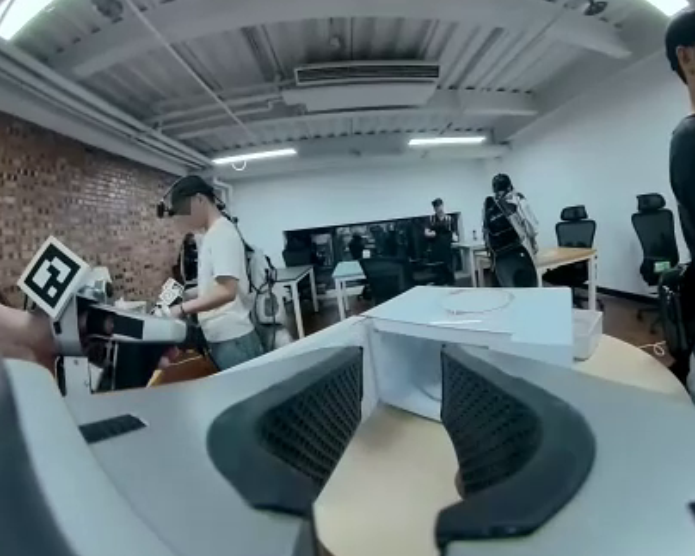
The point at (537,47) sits 1.5 m from the camera.
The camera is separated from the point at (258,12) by 1.2 m.
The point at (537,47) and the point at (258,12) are 2.7 m apart.
